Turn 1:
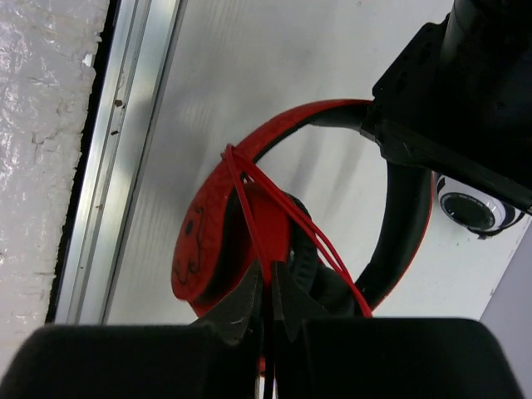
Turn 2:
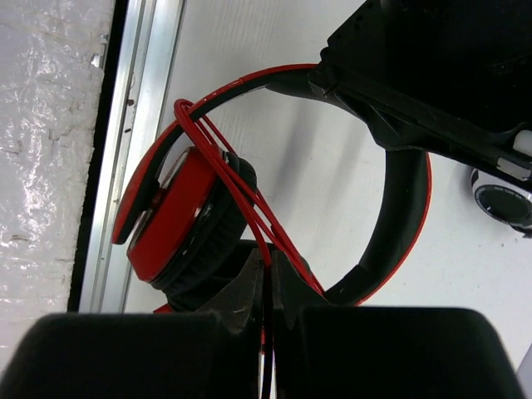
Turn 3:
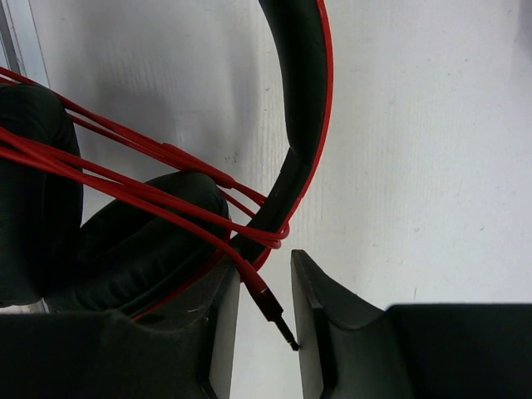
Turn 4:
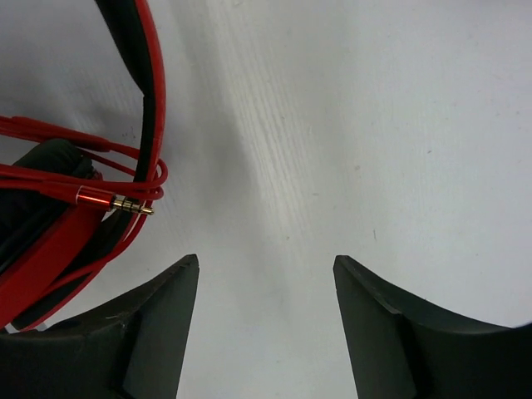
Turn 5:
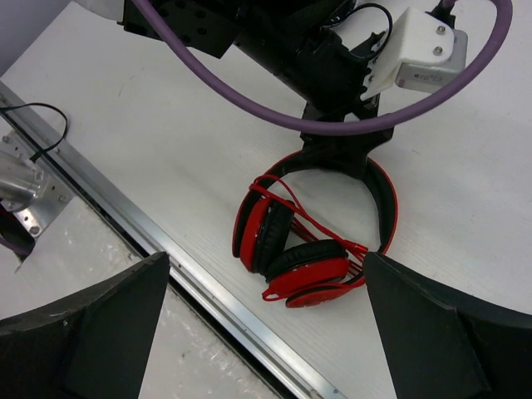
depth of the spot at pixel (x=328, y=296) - 31.6 cm
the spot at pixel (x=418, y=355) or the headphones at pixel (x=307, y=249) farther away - the headphones at pixel (x=307, y=249)
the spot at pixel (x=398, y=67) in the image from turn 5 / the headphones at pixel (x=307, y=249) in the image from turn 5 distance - 17.0 cm
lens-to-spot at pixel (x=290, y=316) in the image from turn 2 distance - 7.3 cm
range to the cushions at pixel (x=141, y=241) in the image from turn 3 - 12.6 cm
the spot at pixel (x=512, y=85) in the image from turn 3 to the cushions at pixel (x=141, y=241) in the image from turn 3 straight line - 29.2 cm
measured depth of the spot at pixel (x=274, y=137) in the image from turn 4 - 23.9 cm
